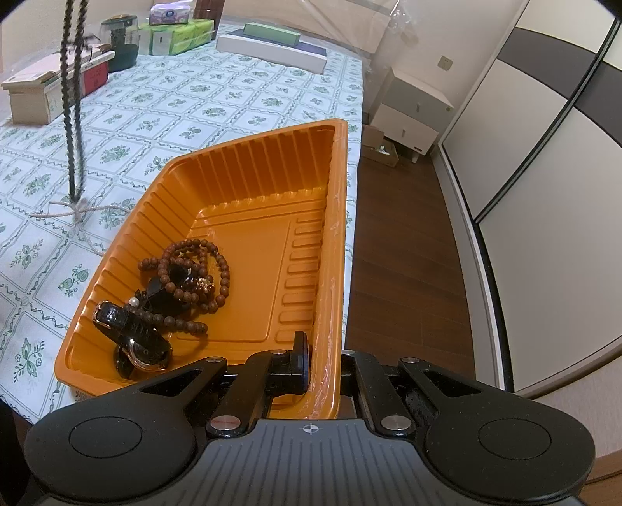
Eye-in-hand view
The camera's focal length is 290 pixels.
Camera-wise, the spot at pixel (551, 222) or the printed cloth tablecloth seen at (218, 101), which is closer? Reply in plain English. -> The printed cloth tablecloth seen at (218, 101), by the look of it.
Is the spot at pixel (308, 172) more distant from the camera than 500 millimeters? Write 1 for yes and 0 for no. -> 0
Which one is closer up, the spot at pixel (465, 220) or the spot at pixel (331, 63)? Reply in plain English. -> The spot at pixel (331, 63) sits closer.
